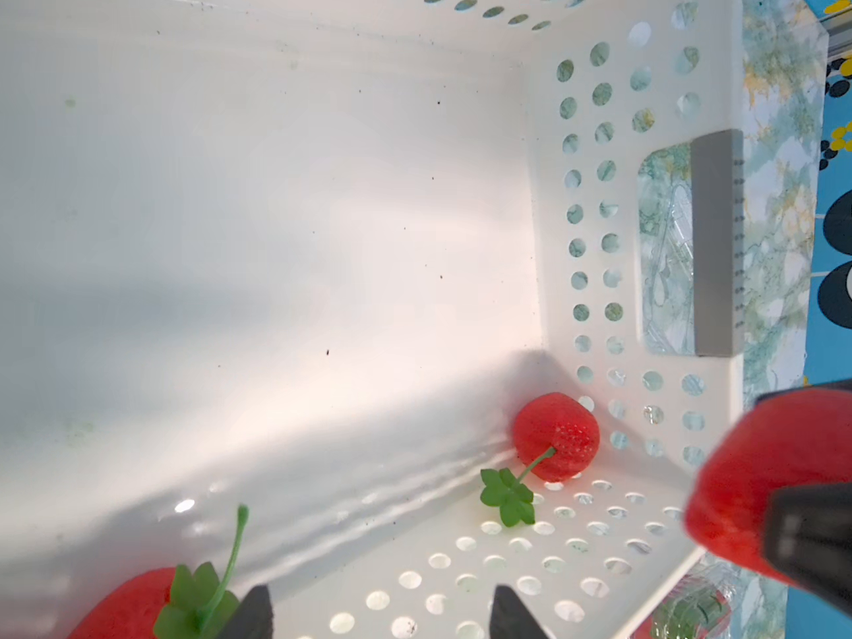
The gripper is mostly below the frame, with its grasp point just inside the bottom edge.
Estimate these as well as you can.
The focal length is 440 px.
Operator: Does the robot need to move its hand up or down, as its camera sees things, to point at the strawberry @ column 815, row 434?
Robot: up
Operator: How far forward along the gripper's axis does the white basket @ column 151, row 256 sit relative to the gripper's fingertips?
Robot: 6.9 cm
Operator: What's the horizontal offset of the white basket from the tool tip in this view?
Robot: 6.5 cm to the left
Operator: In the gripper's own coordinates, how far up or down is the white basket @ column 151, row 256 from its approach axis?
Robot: 5.5 cm up
